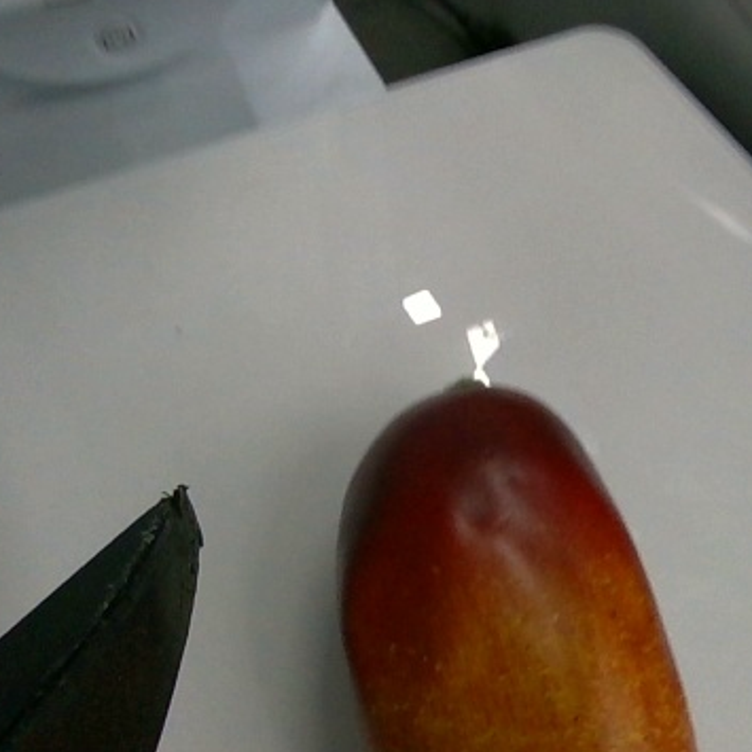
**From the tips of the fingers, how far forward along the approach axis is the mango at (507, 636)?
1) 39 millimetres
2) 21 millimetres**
2)

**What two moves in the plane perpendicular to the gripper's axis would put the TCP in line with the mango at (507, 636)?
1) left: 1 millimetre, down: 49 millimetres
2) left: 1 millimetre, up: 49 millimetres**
1)

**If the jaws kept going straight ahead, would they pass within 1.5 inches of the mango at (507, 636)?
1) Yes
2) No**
2)

